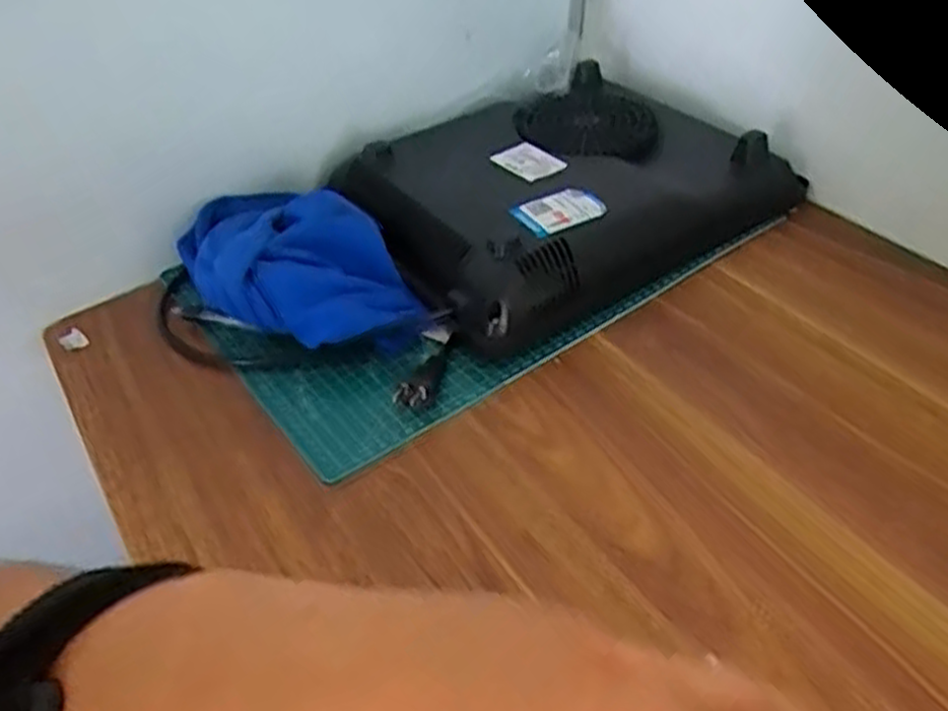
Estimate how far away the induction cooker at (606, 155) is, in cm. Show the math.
Opposite edges: (429, 307), (762, 133)
True span ≈ 32.1 cm
Span in pixels = √((762 − 429)² + (307 − 133)²) = 376 px
Focal length ≈ 810 px
Depth = focal length × true span ÷ span in pixels = 810 × 32.1 ÷ 376 = 69.2 cm
